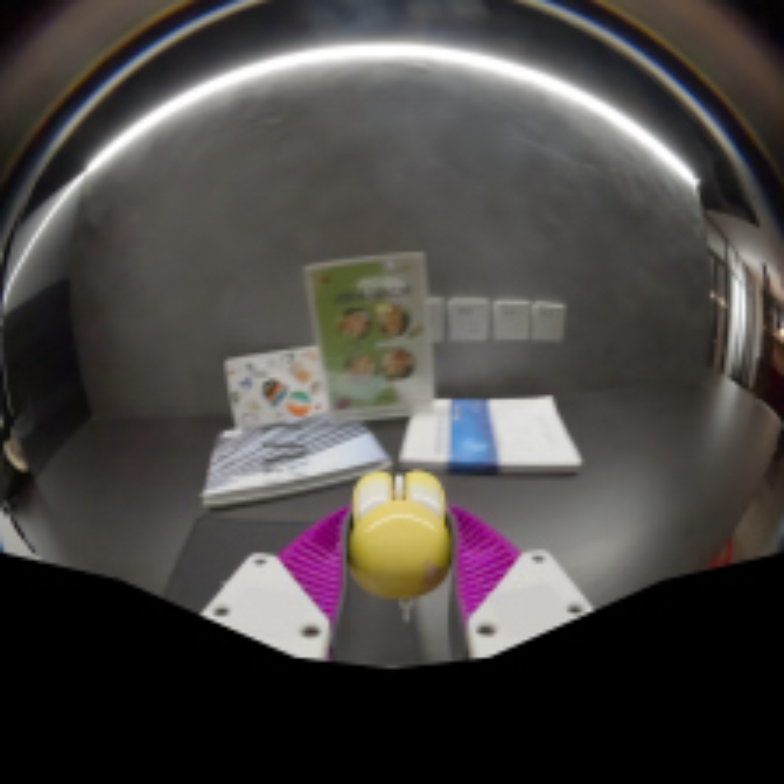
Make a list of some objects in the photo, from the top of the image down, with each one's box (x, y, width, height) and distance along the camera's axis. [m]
white wall socket: [448, 298, 42, 45]; 0.630 m
white wall socket: [427, 298, 17, 45]; 0.618 m
white wall socket: [494, 301, 38, 39]; 0.639 m
white wall socket: [532, 301, 35, 42]; 0.643 m
white patterned card: [224, 346, 105, 84]; 0.625 m
white book with blue band: [399, 396, 182, 76]; 0.523 m
striped paperback book: [203, 416, 189, 92]; 0.487 m
black mouse pad: [164, 514, 256, 151]; 0.223 m

